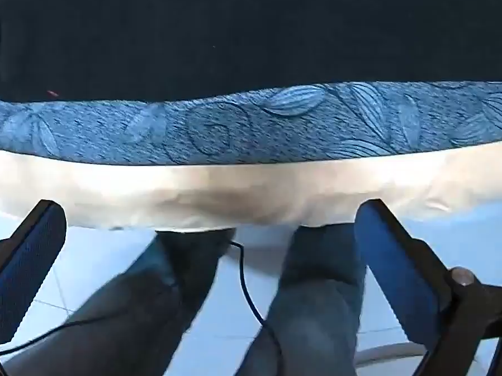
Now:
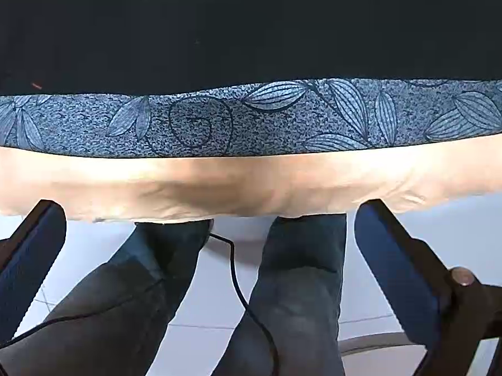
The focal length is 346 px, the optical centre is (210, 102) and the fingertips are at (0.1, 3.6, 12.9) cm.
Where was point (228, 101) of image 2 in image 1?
[246, 107]
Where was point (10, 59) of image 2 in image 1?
[26, 68]
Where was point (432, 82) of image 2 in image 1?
[457, 84]
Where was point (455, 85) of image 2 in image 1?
[480, 87]
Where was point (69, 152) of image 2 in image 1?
[85, 160]
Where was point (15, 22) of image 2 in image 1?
[31, 30]
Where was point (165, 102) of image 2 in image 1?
[182, 108]
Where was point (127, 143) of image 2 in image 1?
[143, 150]
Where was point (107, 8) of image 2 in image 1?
[122, 15]
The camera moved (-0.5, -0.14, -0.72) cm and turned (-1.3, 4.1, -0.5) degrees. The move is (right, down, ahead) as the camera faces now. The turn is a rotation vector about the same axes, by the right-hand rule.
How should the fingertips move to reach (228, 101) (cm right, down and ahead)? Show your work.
Same point in image 1: (246, 107)
Lens distortion: small
With the camera's turn undone = (246, 107) rotated by (1.3, -4.1, 0.5) degrees = (221, 99)
Parallax in x = 221 - 228 = -7 px, too small to triangulate
Estimated depth ≈ 25.6 cm
Right of the camera = (x - centre x) * depth / focal length = (228 - 210) * 25.6 / 346 = 1.3 cm
Down from the camera = (y - centre y) * depth / focal length = (101 - 102) * 25.6 / 346 = -0.1 cm
Offset = (right, down, depth) - fingertips = (1.3, -0.1, 25.6) - (0.1, 3.6, 12.9) = (1.2, -3.7, 12.7) cm
Would closing now pinch that exact spot? no
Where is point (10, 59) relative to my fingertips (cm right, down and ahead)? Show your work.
Same point in image 1: (26, 68)
Lens distortion: too large to triangulate
Estimated depth ≈ 28.5 cm
Right of the camera ≈ -18.8 cm
Down from the camera ≈ -4.1 cm
Offset = (right, down, depth) - fingertips = (-18.8, -4.1, 28.5) - (0.1, 3.6, 12.9) = (-18.9, -7.7, 15.6) cm
Would closing now pinch that exact spot? no
